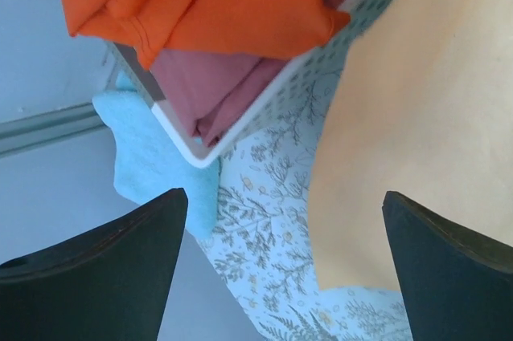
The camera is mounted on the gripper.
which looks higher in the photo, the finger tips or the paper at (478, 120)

In the photo, the paper at (478, 120) appears higher than the finger tips.

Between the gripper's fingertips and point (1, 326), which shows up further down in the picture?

In the picture, point (1, 326) appears further down.

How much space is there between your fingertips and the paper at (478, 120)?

13.9 cm in a straight line.

